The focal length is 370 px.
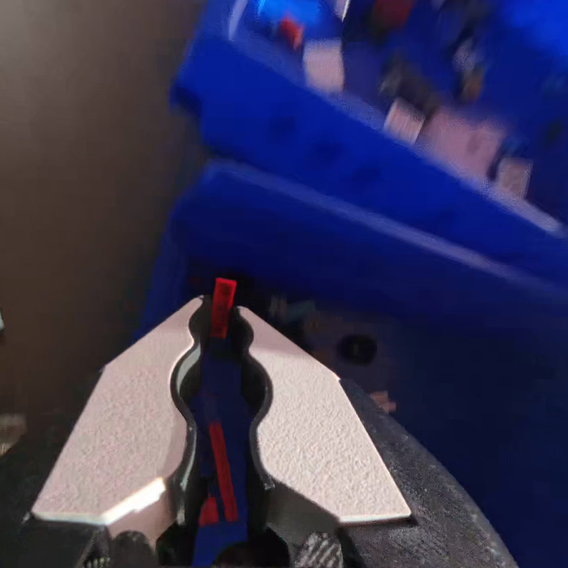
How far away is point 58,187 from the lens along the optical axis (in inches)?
8.35

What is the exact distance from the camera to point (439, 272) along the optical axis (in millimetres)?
187

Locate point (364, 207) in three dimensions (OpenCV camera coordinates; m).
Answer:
(0.043, -0.040, 0.230)

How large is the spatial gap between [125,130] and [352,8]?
0.17 metres

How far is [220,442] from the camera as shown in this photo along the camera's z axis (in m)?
0.22

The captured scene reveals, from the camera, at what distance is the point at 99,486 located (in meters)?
0.06

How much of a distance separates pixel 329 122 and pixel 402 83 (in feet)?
0.48

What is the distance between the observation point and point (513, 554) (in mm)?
254

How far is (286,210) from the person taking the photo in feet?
0.52

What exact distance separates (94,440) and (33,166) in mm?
202

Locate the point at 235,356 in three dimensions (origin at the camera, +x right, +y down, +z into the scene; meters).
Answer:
(-0.032, 0.048, 0.232)

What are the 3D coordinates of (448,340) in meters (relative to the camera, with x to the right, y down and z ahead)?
(0.118, 0.045, 0.292)

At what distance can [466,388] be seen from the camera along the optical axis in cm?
29.3

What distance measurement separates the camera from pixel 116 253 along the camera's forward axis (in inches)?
8.65

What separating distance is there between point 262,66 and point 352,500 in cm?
14.9

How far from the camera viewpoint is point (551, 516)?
244 mm
